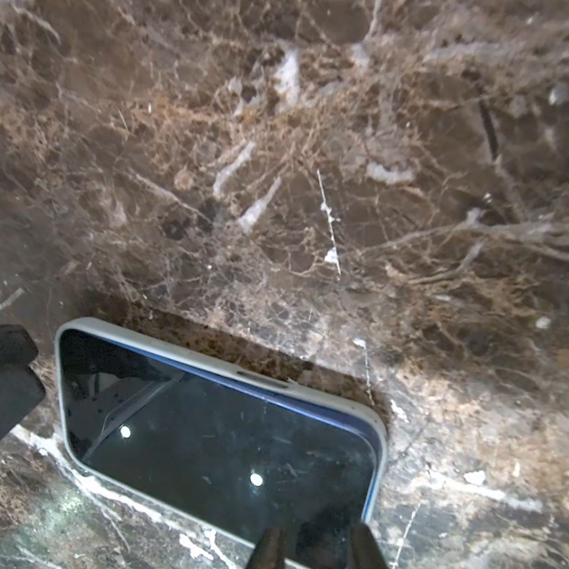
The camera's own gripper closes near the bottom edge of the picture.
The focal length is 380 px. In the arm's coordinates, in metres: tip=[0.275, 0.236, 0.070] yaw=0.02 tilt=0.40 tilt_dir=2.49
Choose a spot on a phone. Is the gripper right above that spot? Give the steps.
Phone: at (254, 452)
Spot straight below the gripper: (352, 448)
Error right in the picture ≈ -0.040 m
Error up in the picture ≈ -0.009 m
Picture right, in the arm's axes = (cos(yaw), sin(yaw)) = (cos(0.02), sin(0.02)) = (1.000, 0.020)
Picture up, in the arm's axes = (-sin(yaw), cos(yaw)) = (-0.020, 1.000)
Move = error right × picture right + error up × picture up = -0.040 × (1.000, 0.020) + (-0.009) × (-0.020, 1.000) = (-0.040, -0.010) m
New position = tip + move = (0.275, 0.236) + (-0.040, -0.010) = (0.235, 0.226) m
Distance to move = √((-0.040)² + (-0.010)²) = 0.041 m
Lined up (within 0.02 m)? 0.041 ≥ 0.02, so no
